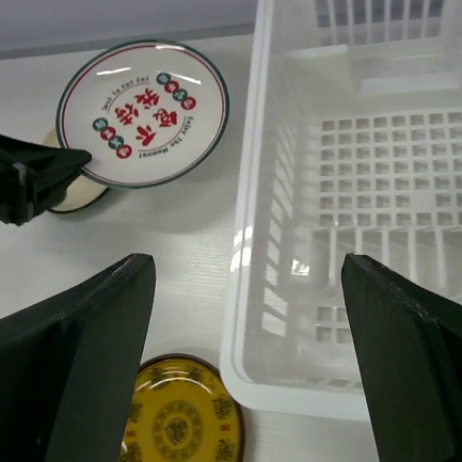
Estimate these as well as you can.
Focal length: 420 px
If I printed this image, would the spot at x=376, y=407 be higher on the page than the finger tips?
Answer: no
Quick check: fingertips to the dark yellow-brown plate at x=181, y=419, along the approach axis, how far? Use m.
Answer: ~0.029 m
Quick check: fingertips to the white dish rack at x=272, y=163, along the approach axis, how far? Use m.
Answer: ~0.192 m
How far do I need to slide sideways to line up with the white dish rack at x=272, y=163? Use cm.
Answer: right 2.1 cm
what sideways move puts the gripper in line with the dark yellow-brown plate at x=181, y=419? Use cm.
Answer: left 6.5 cm
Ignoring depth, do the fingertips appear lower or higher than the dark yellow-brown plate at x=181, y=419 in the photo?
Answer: higher
